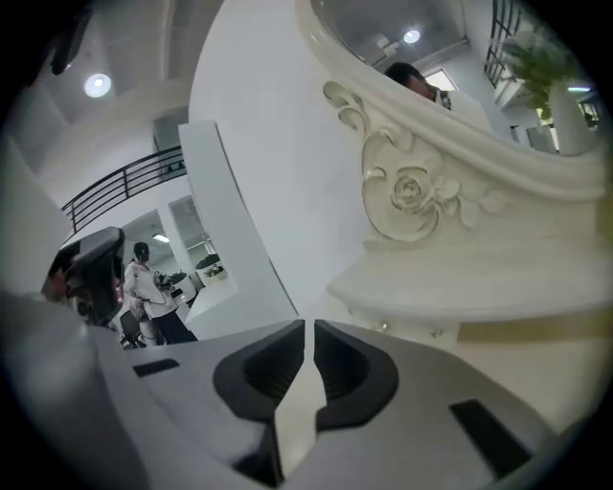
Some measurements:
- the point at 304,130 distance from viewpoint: 296 mm
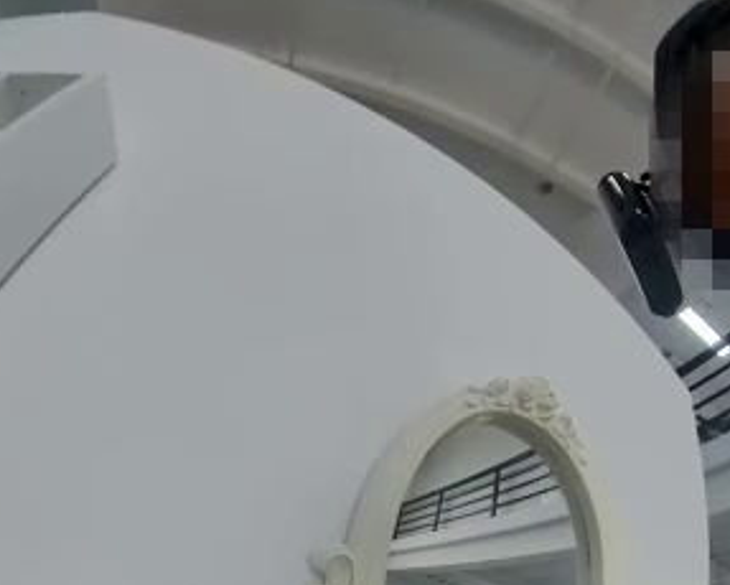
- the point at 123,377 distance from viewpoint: 534 mm
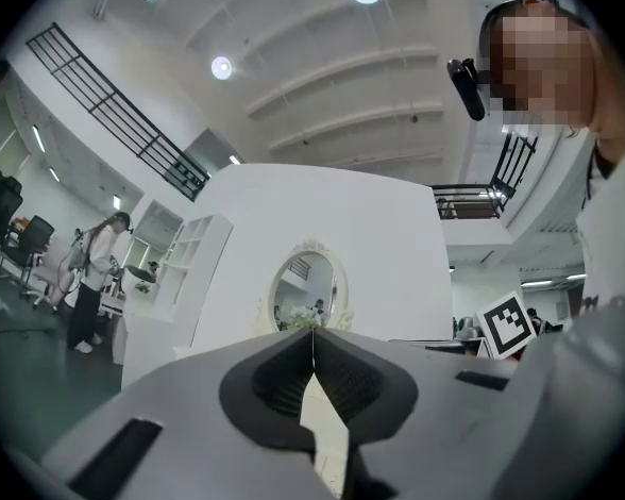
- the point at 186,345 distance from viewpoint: 1138 mm
